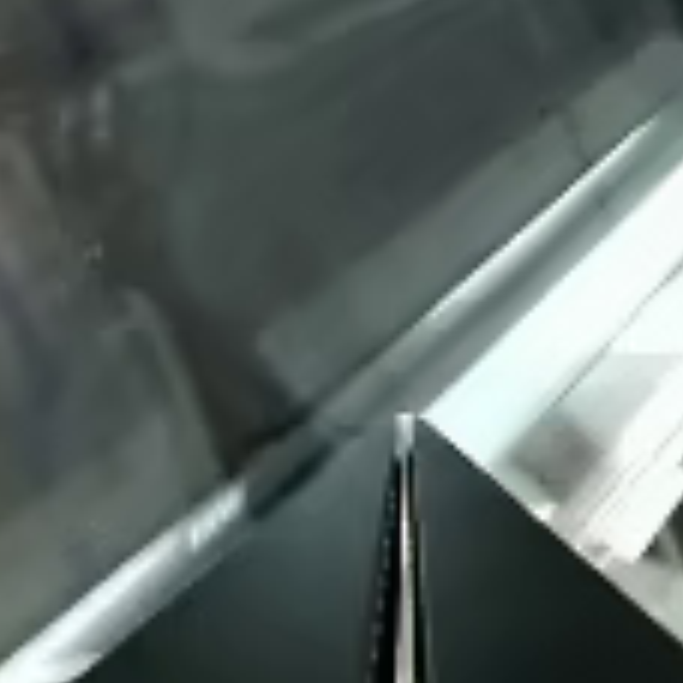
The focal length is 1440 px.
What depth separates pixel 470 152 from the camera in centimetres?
64.1

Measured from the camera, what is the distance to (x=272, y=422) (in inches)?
21.41

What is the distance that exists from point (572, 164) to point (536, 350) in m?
0.112

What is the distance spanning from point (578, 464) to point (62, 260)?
260mm

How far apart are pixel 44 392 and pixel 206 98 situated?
0.133 meters

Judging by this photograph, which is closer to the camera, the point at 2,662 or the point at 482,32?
the point at 2,662

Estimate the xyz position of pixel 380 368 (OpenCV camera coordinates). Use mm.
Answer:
(16, 11, 586)

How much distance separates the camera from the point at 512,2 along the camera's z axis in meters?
0.674

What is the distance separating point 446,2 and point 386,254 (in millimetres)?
128

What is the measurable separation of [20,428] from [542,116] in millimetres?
317

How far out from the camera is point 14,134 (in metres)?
0.483

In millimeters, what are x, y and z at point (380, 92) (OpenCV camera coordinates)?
(16, -106, 606)

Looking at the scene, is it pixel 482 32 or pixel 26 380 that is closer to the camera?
pixel 26 380

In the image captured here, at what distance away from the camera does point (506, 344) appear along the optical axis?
61.9cm

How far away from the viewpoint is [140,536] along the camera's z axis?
0.499 m

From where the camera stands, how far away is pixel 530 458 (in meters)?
0.616

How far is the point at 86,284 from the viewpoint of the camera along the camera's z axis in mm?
496

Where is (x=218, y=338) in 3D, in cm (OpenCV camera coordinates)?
(-4.5, -0.1, 53.1)

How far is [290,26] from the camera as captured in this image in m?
0.574

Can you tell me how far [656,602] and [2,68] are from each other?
0.306m
